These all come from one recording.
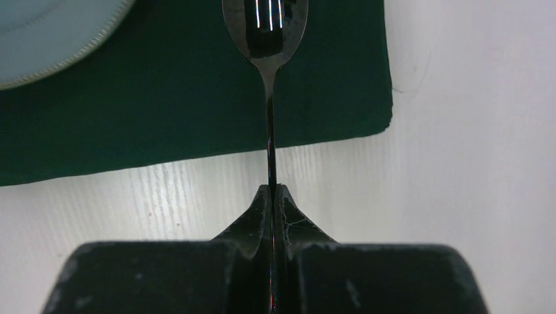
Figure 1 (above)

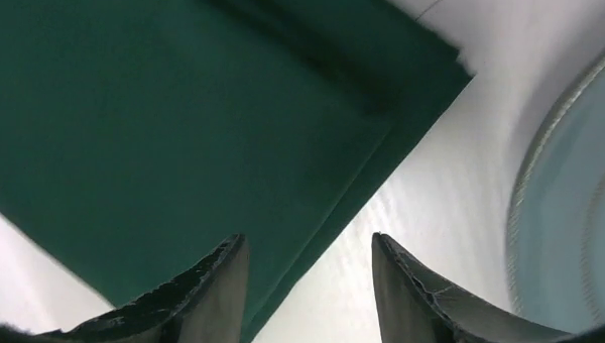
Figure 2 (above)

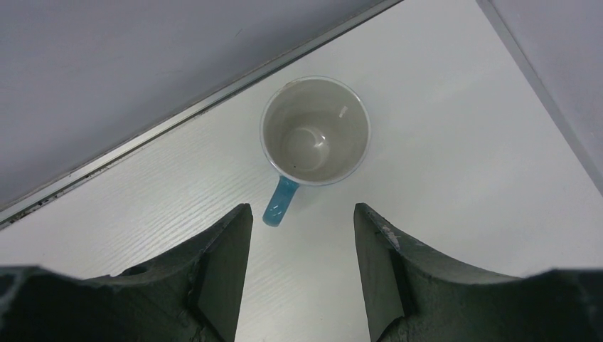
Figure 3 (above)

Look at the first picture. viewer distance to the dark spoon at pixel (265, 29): 12.6 cm.
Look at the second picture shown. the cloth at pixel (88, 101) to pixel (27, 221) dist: 10.7 cm.
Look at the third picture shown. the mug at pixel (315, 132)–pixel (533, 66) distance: 26.9 cm.
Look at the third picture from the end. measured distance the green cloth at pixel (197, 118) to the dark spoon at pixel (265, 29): 7.5 cm.
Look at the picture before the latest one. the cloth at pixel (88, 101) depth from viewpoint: 23.6 cm.
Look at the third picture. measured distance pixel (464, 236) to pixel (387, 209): 9.1 cm.
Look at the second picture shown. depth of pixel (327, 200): 19.6 cm.
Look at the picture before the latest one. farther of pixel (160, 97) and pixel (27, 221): Pixel (27, 221).
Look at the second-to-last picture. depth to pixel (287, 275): 22.3 cm.
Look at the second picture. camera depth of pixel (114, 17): 21.3 cm.
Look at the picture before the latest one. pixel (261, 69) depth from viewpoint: 19.1 cm.
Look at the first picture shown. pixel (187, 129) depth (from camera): 17.7 cm.
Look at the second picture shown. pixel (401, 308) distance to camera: 9.5 cm.
